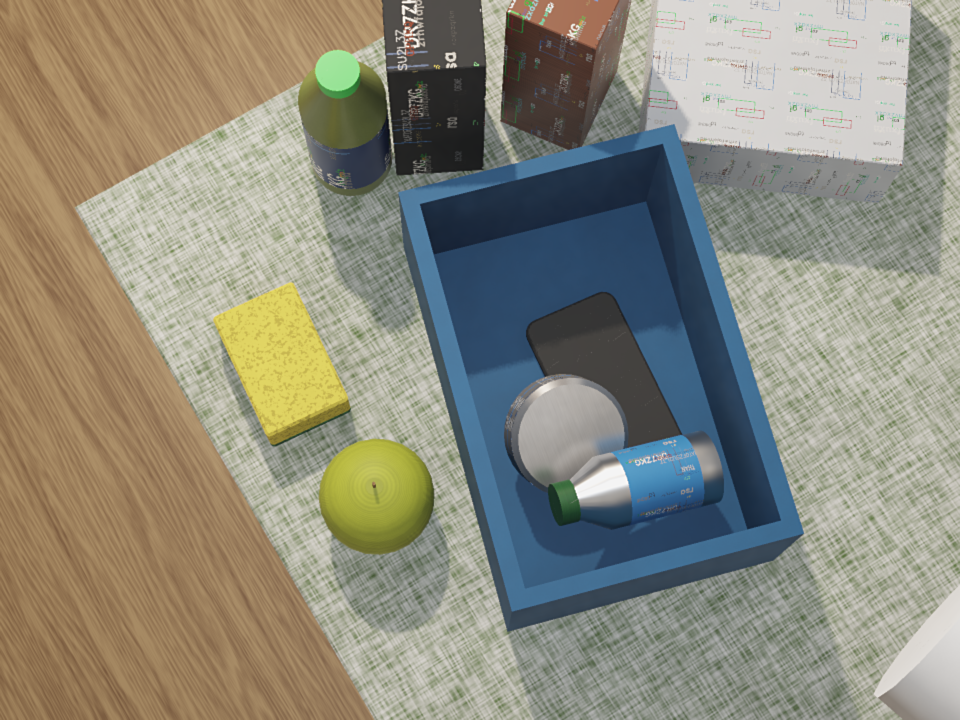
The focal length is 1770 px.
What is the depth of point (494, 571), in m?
1.24
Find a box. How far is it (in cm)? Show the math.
Position in the image: (436, 84)
Opposite edges: (388, 88), (485, 81)
Size in the image = sqrt((485 - 388)^2 + (88 - 81)^2) = 97 px
Physical size ≈ 6.6 cm
Distance from the camera = focal length * physical size / size in the image = 1770 * 6.6 / 97 = 120.4 cm
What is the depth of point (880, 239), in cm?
134.8
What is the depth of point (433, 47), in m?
1.18
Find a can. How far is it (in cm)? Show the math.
Position in the image: (562, 428)
Opposite edges: (508, 455), (613, 396)
Size in the image = sqrt((613 - 508)^2 + (455 - 396)^2) = 120 px
Physical size ≈ 8.5 cm
Distance from the camera = focal length * physical size / size in the image = 1770 * 8.5 / 120 = 125.4 cm
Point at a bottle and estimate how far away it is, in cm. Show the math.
Position in the image: (346, 124)
Opposite edges: (304, 131), (387, 114)
Size in the image = sqrt((387 - 304)^2 + (131 - 114)^2) = 85 px
Physical size ≈ 6.0 cm
Distance from the camera = focal length * physical size / size in the image = 1770 * 6.0 / 85 = 124.9 cm
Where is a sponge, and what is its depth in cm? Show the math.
Position in the image: (282, 364)
Opposite edges: (253, 299), (312, 428)
Size in the image = sqrt((312 - 253)^2 + (428 - 299)^2) = 142 px
Physical size ≈ 10.4 cm
Distance from the camera = focal length * physical size / size in the image = 1770 * 10.4 / 142 = 129.6 cm
